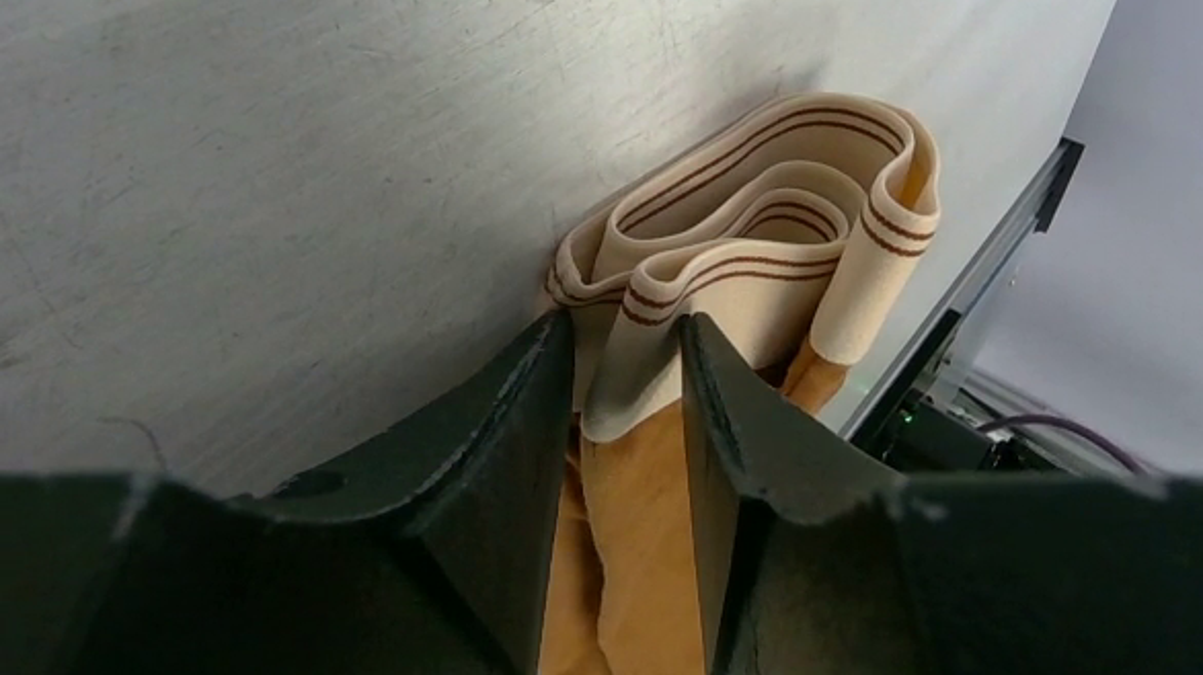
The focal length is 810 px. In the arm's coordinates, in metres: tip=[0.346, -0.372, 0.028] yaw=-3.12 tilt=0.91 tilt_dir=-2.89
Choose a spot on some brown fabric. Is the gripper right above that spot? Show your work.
Brown fabric: at (623, 639)
Spot straight below the gripper: (625, 325)
Error right in the image ≈ -0.016 m
Error up in the image ≈ -0.089 m
Image right, in the arm's axes = (cos(yaw), sin(yaw)) = (cos(-3.12), sin(-3.12)) = (-1.000, -0.022)
Image up, in the arm's axes = (-sin(yaw), cos(yaw)) = (0.022, -1.000)
Move = error right × image right + error up × image up = -0.016 × (-1.000, -0.022) + (-0.089) × (0.022, -1.000) = (0.014, 0.089) m
New position = tip + move = (0.346, -0.372) + (0.014, 0.089) = (0.360, -0.283) m
Length of the move = √(0.014² + 0.089²) = 0.090 m
Lined up (within 0.02 m)? 0.090 ≥ 0.02, so no
